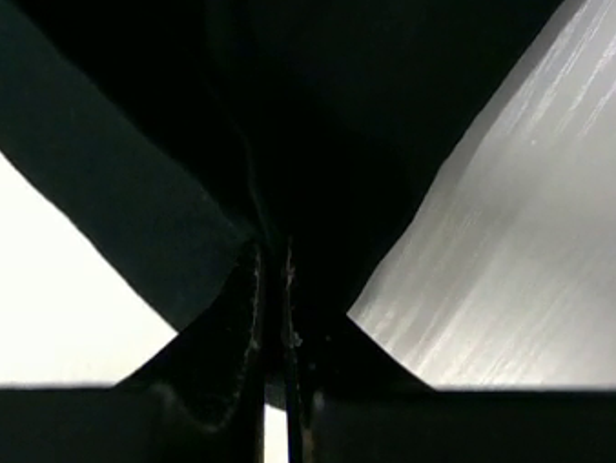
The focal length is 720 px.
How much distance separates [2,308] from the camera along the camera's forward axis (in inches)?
11.64

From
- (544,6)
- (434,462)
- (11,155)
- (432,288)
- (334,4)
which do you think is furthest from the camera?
(11,155)

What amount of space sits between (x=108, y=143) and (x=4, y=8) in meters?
0.05

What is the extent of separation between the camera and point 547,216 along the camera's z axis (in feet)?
0.49

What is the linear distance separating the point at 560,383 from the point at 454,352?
25 mm

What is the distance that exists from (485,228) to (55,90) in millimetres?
121

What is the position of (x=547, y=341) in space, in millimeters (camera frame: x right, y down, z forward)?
(53, 24, 162)

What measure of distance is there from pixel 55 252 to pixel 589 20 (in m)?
0.20

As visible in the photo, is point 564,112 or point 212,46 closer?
point 564,112

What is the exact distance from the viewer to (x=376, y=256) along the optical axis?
174mm

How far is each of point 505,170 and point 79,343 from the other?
0.607 ft

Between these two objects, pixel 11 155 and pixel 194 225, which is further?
pixel 11 155

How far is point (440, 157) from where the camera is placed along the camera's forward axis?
0.16 m

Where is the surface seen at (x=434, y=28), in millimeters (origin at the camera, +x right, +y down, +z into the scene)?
(25, -41, 141)

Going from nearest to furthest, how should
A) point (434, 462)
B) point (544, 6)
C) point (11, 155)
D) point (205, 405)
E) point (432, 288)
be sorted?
point (434, 462) → point (205, 405) → point (544, 6) → point (432, 288) → point (11, 155)

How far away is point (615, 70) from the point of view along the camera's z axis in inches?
5.16

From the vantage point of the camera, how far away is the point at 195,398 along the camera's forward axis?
0.251 feet

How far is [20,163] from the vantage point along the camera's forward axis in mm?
219

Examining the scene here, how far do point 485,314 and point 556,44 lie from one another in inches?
2.53

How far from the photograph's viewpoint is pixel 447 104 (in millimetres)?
149

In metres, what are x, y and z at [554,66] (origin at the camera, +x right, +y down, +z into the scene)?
(0.048, -0.032, 0.136)

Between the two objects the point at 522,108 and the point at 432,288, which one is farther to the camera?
the point at 432,288

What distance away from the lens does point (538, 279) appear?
157mm
